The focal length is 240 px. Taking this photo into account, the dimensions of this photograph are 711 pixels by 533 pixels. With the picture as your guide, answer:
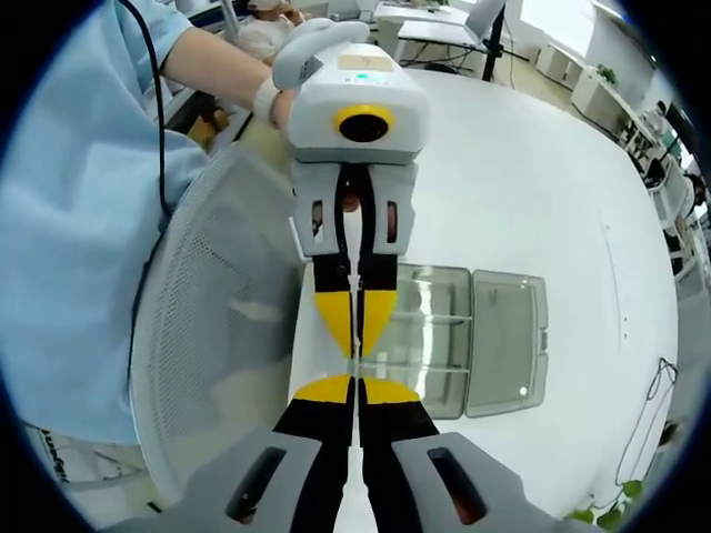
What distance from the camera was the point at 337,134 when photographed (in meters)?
0.100

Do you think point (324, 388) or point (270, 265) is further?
point (270, 265)

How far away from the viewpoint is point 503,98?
0.409 meters

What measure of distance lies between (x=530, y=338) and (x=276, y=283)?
13.31 inches

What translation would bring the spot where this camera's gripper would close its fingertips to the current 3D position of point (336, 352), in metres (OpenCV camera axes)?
(-0.028, 0.031, 0.135)

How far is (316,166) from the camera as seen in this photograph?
0.132m

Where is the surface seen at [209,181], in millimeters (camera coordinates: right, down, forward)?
(-150, -93, 193)

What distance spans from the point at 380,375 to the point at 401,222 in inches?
7.13

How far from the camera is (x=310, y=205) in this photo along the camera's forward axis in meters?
0.135

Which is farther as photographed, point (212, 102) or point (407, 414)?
point (212, 102)

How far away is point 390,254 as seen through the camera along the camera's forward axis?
140 millimetres

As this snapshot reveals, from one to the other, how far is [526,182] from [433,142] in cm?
18.1

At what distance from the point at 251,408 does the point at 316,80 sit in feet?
1.106

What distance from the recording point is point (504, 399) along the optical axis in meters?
0.199

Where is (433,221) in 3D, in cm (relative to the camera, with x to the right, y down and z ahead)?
(10.5, -6.9, 30.3)

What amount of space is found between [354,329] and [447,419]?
5.73 inches

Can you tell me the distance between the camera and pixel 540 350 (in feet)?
0.685

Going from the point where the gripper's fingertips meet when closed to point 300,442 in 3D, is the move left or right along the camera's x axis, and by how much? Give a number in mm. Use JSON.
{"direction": "left", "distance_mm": 20}

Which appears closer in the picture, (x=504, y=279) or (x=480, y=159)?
(x=504, y=279)

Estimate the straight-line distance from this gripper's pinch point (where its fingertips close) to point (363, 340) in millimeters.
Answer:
26

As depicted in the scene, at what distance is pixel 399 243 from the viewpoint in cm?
14.0

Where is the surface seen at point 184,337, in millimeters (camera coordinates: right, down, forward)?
(-182, 69, 194)

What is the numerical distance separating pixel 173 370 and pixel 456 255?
35.7 cm

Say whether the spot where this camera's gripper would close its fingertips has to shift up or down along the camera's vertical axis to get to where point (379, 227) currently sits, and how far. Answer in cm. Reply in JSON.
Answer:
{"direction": "up", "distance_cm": 8.9}

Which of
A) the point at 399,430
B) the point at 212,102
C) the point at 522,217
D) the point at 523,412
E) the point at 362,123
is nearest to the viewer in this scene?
the point at 399,430

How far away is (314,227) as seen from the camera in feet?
0.447

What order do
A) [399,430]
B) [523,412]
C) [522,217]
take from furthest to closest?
1. [522,217]
2. [523,412]
3. [399,430]
